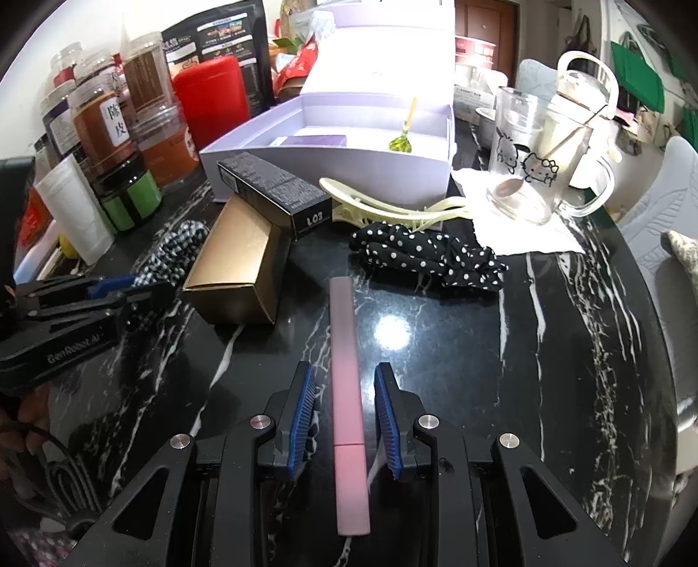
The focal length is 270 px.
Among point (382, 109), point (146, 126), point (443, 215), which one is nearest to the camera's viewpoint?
point (443, 215)

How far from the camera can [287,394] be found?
9.2 centimetres

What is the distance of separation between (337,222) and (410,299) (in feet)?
0.292

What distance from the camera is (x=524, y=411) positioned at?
0.108 metres

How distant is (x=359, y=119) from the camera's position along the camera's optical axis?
0.342 meters

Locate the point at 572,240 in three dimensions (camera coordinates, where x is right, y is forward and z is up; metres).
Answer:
(0.209, 0.188, 0.044)

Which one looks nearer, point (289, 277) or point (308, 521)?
point (308, 521)

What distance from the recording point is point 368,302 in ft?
0.520

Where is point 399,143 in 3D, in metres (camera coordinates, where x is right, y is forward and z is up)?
(0.052, 0.252, 0.145)

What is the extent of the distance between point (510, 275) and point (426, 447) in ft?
0.474

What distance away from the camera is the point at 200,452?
0.061 meters

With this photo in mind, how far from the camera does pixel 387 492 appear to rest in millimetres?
91

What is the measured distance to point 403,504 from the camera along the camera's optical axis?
0.285ft

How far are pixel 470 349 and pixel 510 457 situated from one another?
0.084 meters

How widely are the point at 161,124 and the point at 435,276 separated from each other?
33.5cm

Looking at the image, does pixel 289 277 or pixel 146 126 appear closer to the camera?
pixel 289 277

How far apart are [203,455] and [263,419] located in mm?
24

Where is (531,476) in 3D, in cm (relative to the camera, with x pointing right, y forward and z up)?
(5.1, 4.7, -5.2)

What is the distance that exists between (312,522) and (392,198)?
20.3 centimetres

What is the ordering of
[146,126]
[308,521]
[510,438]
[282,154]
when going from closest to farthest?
[510,438]
[308,521]
[282,154]
[146,126]

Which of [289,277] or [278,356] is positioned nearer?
[278,356]

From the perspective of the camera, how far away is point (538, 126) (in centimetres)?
13.1

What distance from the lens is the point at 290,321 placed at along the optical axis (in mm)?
153
